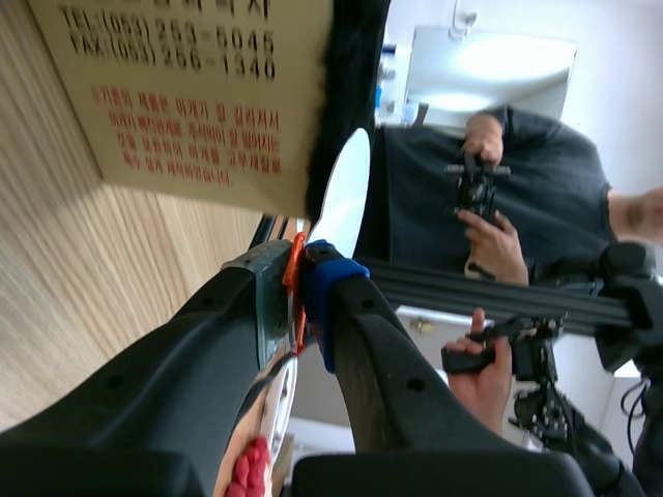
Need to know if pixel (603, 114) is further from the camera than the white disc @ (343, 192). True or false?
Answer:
True
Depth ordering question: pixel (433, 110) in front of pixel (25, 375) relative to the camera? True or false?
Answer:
False
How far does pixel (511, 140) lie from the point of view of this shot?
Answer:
About 105.5 cm
